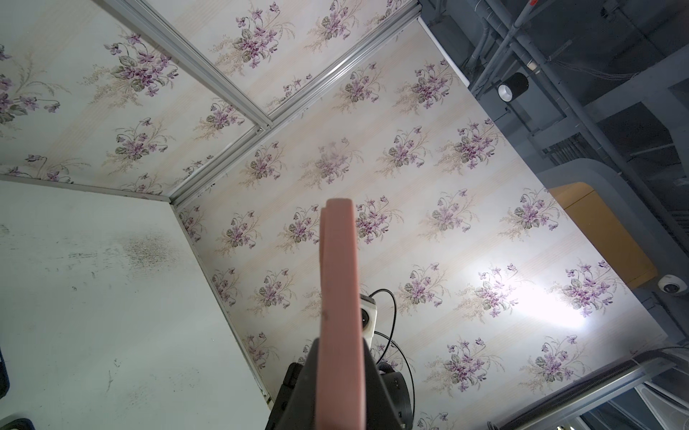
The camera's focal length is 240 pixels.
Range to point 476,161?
70 centimeters.
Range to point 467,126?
70 centimeters.
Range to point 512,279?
66 centimeters.
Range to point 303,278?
76 centimeters.
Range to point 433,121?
72 centimeters.
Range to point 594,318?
62 centimeters.
